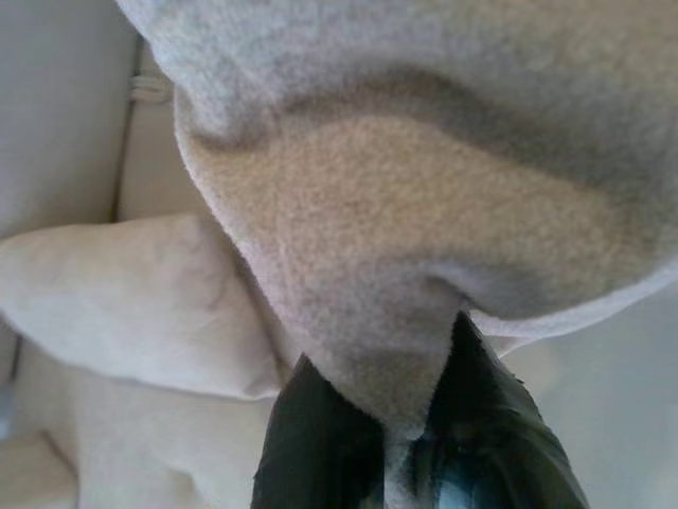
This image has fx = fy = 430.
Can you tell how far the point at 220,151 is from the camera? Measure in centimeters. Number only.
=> 6.1
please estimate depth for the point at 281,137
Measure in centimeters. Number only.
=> 5.9
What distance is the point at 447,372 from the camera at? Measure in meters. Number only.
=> 0.064
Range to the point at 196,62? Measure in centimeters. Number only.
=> 5.7
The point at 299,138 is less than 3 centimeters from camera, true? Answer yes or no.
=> no
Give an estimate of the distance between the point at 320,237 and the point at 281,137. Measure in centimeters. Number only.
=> 1.6
